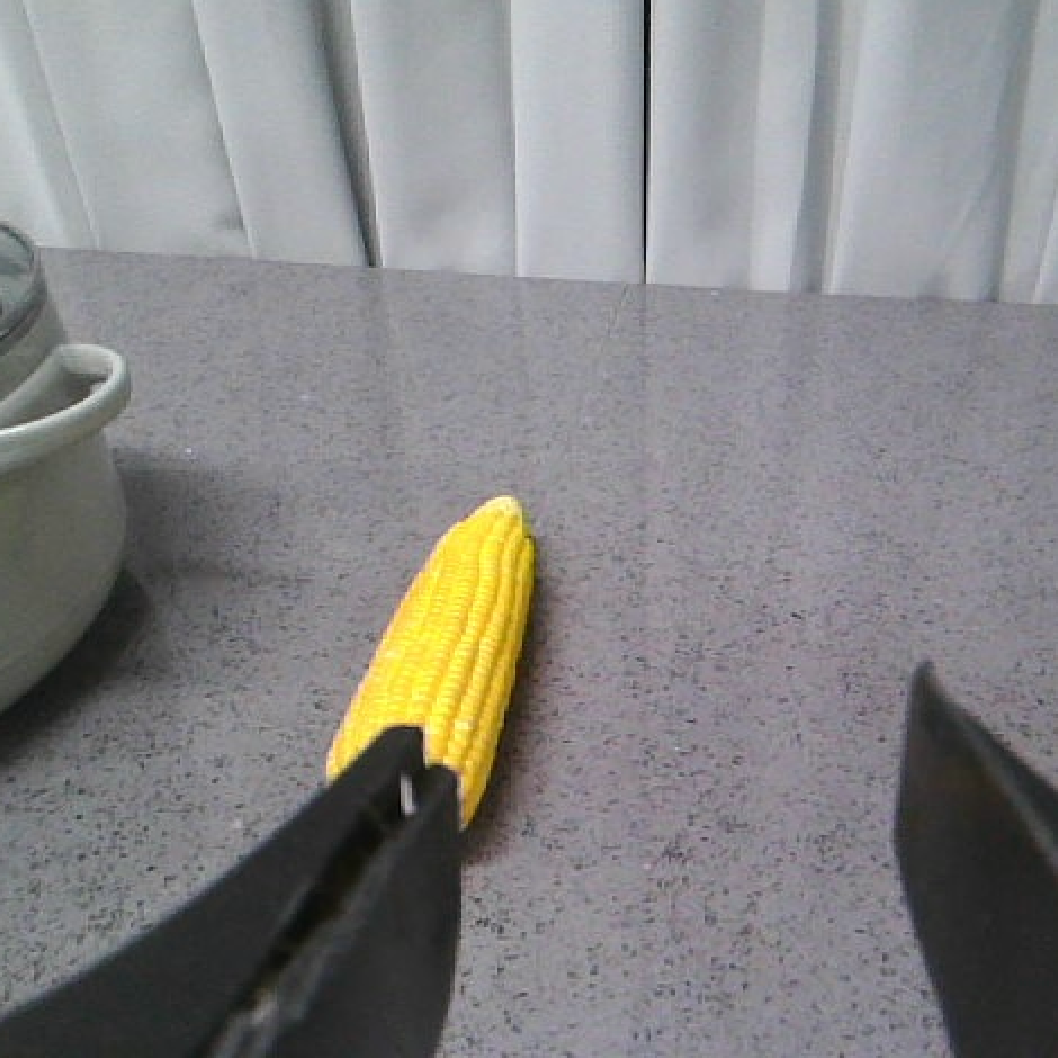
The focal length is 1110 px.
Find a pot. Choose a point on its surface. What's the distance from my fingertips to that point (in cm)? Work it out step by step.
Where the fingertips would meet: pixel (678, 796), depth ≈ 11.7 cm
Pot: pixel (30, 494), depth ≈ 37.9 cm
Forward = object depth - fingertip depth = 37.9 - 11.7 = 26.2 cm
Right of the fingertips ≈ -21.3 cm
Down from the fingertips ≈ -3.1 cm
Total distance = √(forward² + right² + down²) = √(26.2² + (-21.3)² + (-3.1)²) = 33.9 cm
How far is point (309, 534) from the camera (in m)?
0.518
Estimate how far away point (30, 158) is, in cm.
79.3
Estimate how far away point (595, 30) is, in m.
0.698
